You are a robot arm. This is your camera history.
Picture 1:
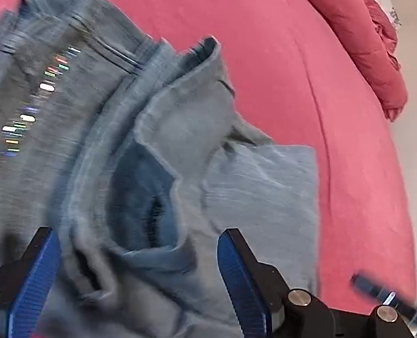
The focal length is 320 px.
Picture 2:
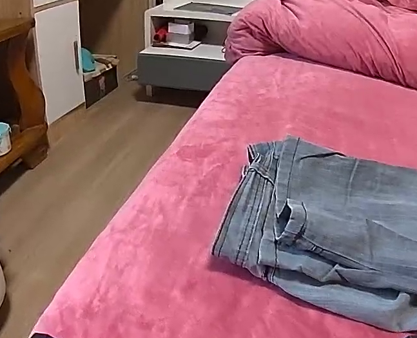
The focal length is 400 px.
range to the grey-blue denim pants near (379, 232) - 14.0 in
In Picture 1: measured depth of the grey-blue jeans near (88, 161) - 6.8 in
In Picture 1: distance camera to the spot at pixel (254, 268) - 3.7 in
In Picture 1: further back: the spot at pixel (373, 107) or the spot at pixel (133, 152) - The spot at pixel (373, 107)
